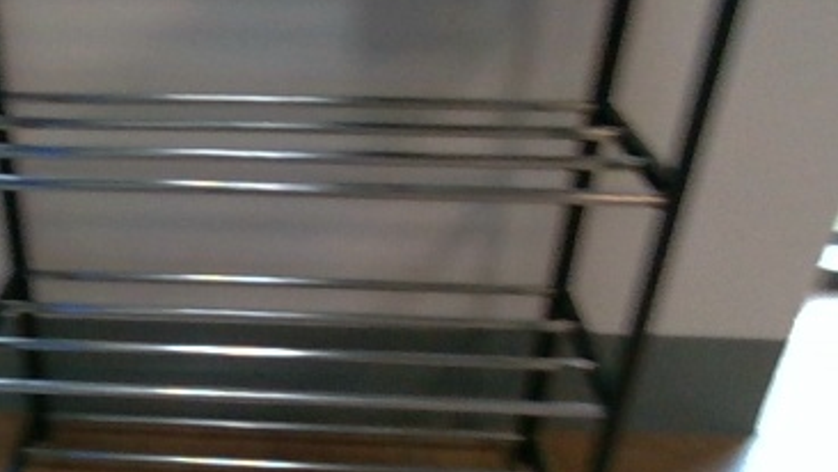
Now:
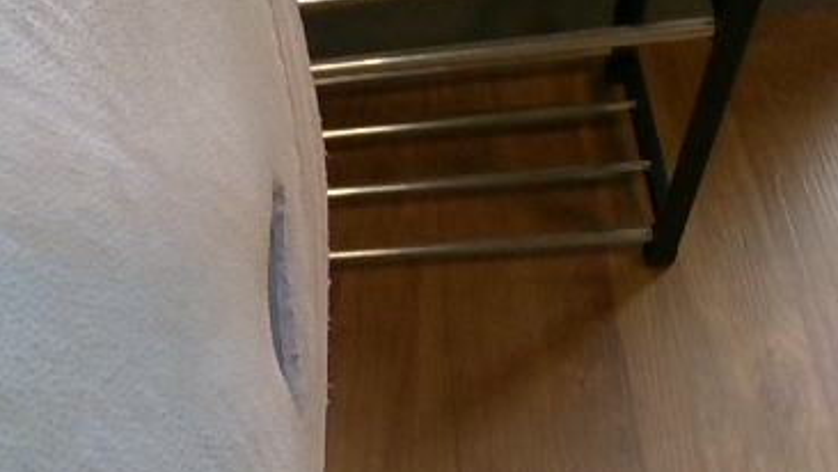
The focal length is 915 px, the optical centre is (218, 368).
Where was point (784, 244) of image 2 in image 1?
out of view
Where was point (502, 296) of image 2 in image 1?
out of view
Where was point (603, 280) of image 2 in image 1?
out of view
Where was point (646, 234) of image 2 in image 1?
out of view
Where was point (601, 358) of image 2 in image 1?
out of view
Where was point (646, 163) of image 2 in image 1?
out of view
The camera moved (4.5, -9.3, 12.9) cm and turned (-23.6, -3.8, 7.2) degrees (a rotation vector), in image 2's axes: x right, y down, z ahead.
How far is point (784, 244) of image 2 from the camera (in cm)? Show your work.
Same point in image 1: out of view, so can't triangulate
Estimated depth ≈ 58.3 cm
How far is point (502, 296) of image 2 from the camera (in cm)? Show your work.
Same point in image 1: out of view, so can't triangulate
Estimated depth ≈ 61.2 cm
